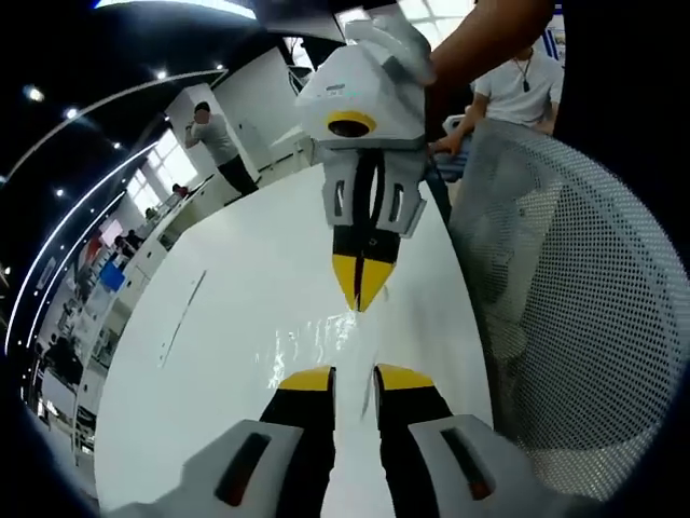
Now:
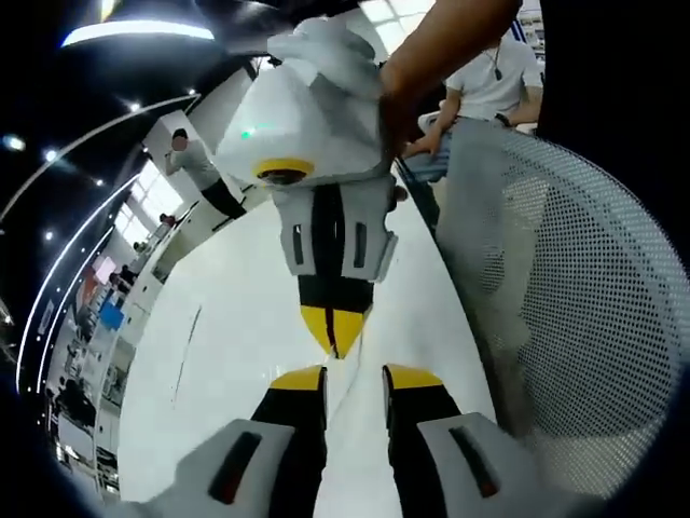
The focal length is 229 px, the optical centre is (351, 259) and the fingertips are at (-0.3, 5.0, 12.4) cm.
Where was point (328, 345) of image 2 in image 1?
[352, 297]
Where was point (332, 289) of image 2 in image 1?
[366, 239]
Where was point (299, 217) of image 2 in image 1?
[343, 174]
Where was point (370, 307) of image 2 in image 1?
[395, 262]
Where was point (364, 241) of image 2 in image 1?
[399, 200]
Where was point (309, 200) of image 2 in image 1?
[355, 160]
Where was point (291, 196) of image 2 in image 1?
[339, 155]
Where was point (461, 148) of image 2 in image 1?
[483, 139]
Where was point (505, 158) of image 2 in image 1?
[521, 154]
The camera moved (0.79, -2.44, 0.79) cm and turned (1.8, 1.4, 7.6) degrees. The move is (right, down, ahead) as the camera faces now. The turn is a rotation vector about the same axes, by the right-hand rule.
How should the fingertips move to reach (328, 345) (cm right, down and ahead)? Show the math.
In image 1: (352, 297)
Lens distortion: too large to triangulate
Estimated depth ≈ 17.0 cm
Right of the camera ≈ -1.8 cm
Down from the camera ≈ 6.8 cm
From the fingertips = (right, down, depth) - fingertips = (-1.8, 6.8, 17.0) - (-0.3, 5.0, 12.4) = (-1.5, 1.8, 4.6) cm
Is that point where the fingertips would close? no
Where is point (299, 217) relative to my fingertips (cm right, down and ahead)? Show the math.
In image 1: (343, 174)
Lens distortion: too large to triangulate
Estimated depth ≈ 14.9 cm
Right of the camera = (x - centre x) * depth / focal length = (299 - 351) * 14.9 / 229 = -3.4 cm
Down from the camera = (y - centre y) * depth / focal length = (217 - 259) * 14.9 / 229 = -2.7 cm
From the fingertips = (right, down, depth) - fingertips = (-3.4, -2.7, 14.9) - (-0.3, 5.0, 12.4) = (-3.1, -7.7, 2.5) cm
Is that point where the fingertips would close? no
